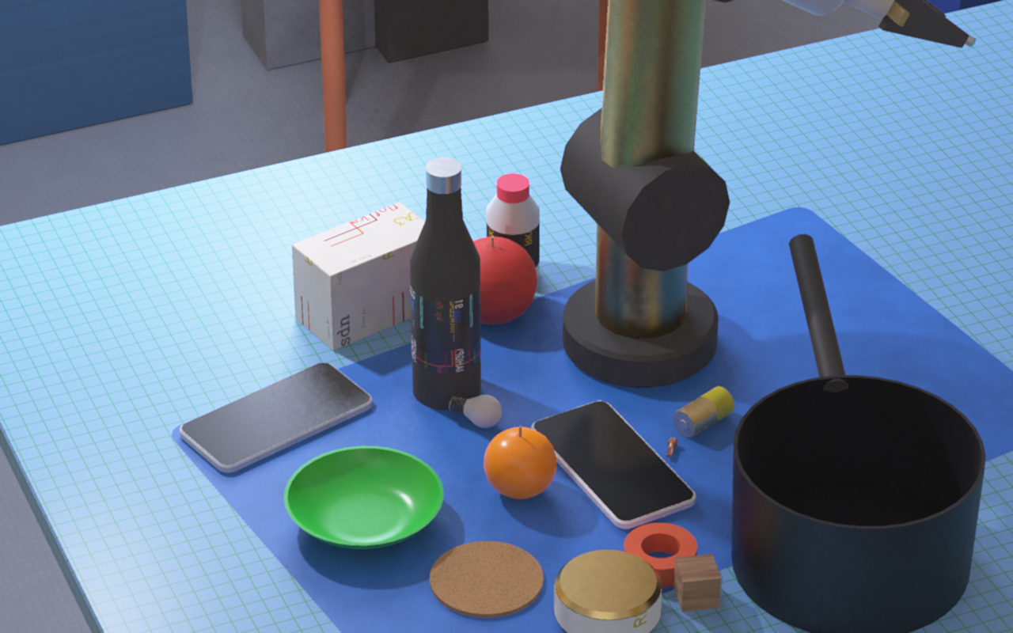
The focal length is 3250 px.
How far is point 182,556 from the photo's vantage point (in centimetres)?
265.9

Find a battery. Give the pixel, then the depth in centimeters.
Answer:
(703, 411), 278.0 centimeters

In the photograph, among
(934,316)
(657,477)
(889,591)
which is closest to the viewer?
(889,591)

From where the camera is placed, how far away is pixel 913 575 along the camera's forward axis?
2544 mm

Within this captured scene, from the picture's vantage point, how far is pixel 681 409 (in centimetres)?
278.1

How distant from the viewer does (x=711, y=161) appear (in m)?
3.147

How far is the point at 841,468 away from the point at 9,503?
1405 millimetres

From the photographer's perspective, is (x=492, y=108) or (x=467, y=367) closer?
(x=467, y=367)

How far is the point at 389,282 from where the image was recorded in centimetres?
289.4

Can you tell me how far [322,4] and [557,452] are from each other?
1372 millimetres

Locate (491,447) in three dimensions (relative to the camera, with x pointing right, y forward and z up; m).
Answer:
(-0.013, 2.703, -0.109)

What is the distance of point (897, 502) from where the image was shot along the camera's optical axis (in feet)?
8.891

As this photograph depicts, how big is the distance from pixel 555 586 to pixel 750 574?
158mm

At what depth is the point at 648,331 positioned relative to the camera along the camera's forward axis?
9.328 ft

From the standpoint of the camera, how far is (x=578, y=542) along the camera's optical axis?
8.771ft

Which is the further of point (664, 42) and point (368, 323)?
point (368, 323)

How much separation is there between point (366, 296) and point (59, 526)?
366 mm

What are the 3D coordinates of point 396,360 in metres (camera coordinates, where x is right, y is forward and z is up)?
(-0.098, 2.881, -0.039)
